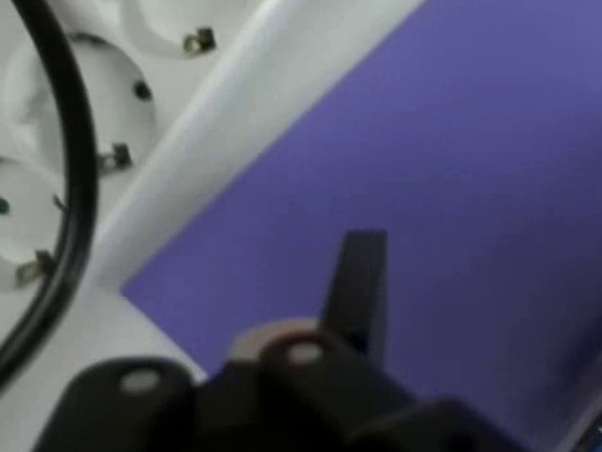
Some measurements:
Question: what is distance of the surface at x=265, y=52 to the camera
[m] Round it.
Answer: Looks like 0.27 m.

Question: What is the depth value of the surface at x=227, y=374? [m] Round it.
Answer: 0.13 m.

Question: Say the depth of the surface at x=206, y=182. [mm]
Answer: Roughly 301 mm.

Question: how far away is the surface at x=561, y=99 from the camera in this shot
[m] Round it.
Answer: Roughly 0.26 m from the viewpoint.

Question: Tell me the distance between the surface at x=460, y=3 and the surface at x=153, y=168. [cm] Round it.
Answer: Roughly 10 cm in a straight line.

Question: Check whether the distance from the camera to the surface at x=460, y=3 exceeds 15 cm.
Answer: yes

